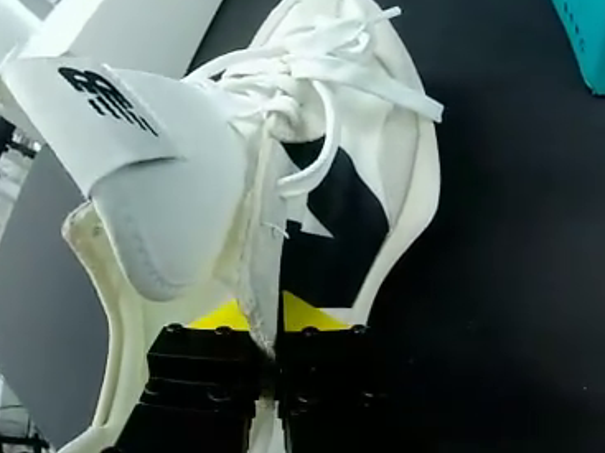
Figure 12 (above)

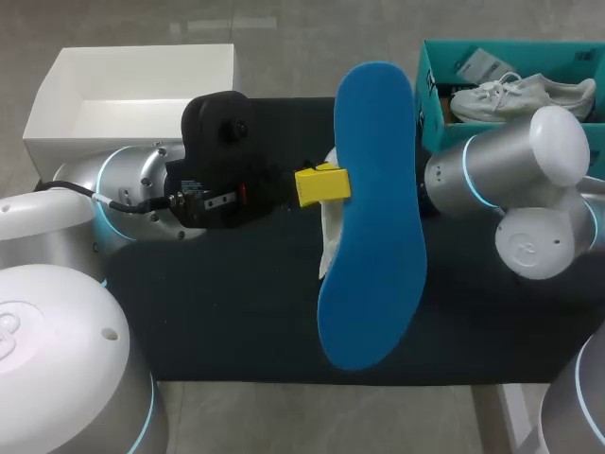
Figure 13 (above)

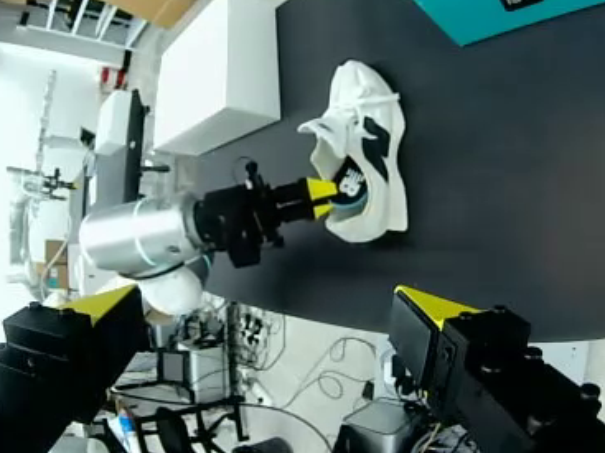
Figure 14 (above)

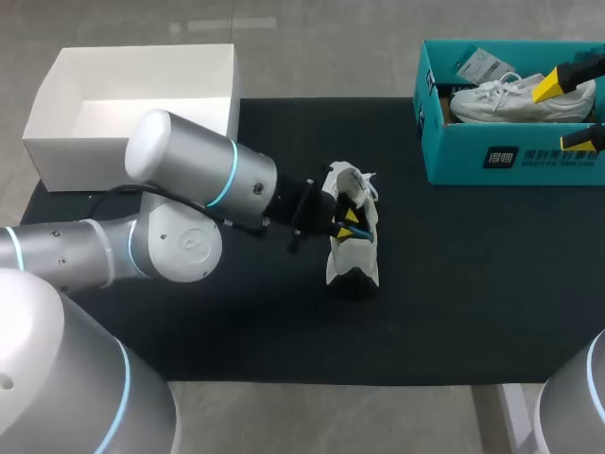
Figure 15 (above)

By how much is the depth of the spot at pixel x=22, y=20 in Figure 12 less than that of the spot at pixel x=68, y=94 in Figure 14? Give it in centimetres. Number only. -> 128.4
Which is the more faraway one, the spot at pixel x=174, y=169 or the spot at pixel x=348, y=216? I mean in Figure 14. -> spot at pixel x=174, y=169
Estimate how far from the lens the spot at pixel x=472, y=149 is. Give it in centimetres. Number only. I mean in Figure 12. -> 20.5
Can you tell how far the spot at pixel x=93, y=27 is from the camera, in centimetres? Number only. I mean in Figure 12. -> 24.5
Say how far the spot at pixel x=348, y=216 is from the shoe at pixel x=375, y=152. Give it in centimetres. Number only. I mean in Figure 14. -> 9.8
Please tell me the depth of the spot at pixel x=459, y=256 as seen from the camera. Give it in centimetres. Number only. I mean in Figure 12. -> 18.9
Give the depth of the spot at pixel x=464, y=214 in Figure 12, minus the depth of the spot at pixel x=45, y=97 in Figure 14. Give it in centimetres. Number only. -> -292.0
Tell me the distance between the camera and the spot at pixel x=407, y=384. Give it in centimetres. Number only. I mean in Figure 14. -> 113.5
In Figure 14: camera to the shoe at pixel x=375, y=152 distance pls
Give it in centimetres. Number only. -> 47.7
